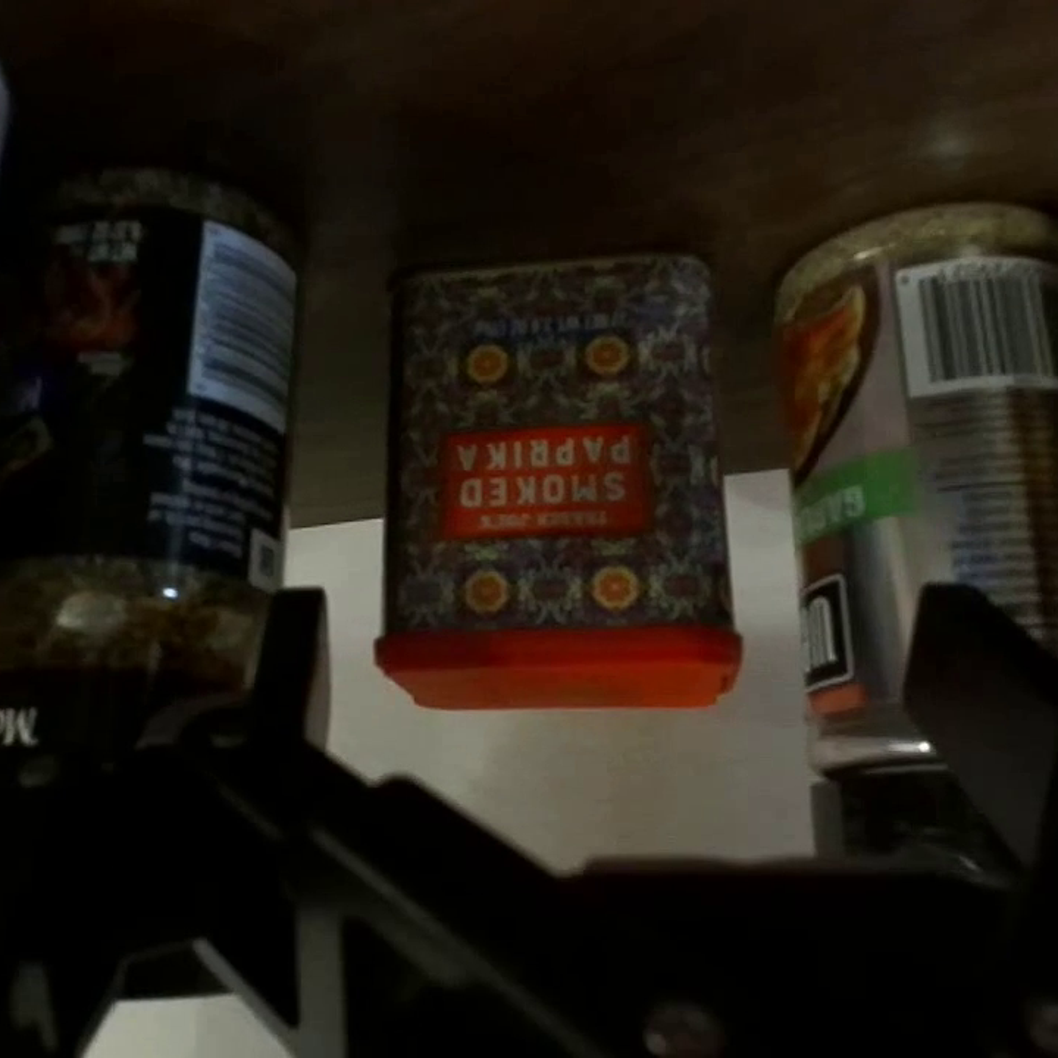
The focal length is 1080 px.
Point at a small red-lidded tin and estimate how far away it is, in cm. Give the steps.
Pixel: (559, 589)
Endpoints: (389, 484), (720, 480)
Span in pixels = √((720 − 389)² + (484 − 480)²) = 331 px
Physical span ≈ 6.0 cm
Depth = focal length × physical span / span in pixels = 1080 × 6.0 / 331 = 19.6 cm
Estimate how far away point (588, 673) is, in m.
0.188
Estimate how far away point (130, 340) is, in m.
0.173
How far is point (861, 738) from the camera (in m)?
0.177
